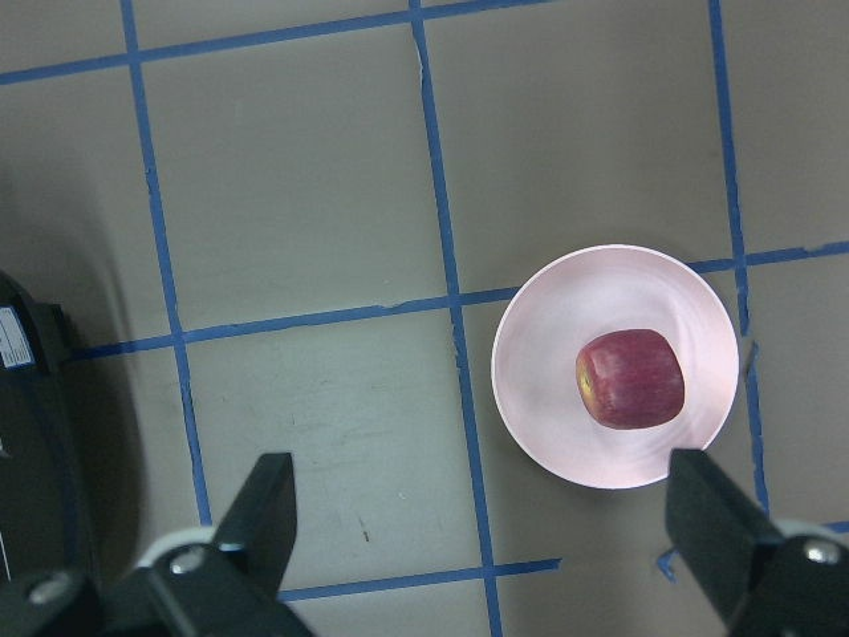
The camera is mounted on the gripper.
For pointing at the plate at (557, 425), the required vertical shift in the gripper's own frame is down.
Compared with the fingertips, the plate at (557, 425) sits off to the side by 8.3 cm to the right.
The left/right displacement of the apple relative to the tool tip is 12.4 cm to the right.
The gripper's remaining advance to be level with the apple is 28.0 cm.
